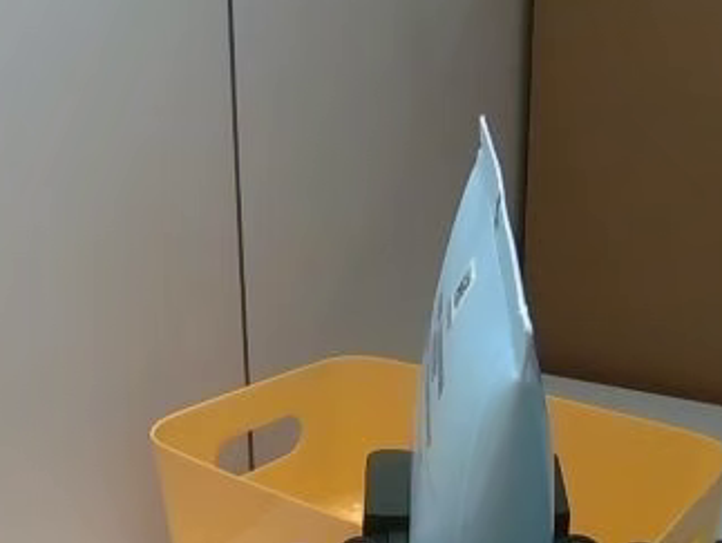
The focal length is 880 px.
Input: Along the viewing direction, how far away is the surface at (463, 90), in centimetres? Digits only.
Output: 83.8
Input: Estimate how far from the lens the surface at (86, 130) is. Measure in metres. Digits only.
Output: 0.493
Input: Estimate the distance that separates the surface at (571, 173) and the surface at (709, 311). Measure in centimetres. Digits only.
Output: 20.1
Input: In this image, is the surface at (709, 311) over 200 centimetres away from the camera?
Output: no
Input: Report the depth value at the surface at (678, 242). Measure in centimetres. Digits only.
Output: 85.4
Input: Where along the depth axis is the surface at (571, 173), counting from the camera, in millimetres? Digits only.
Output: 912
